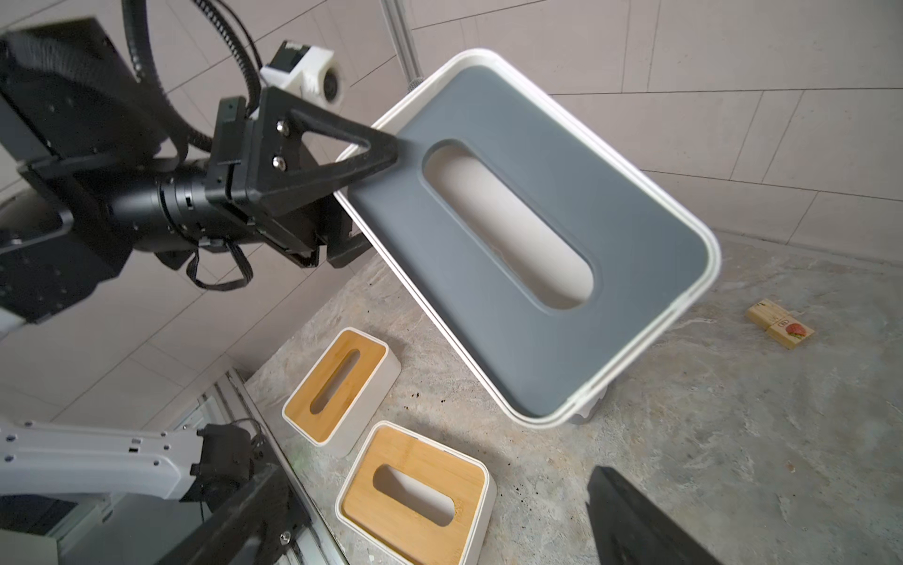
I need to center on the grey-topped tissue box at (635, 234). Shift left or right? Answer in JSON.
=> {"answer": "right"}
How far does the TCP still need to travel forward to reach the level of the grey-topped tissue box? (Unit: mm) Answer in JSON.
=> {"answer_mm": 100}
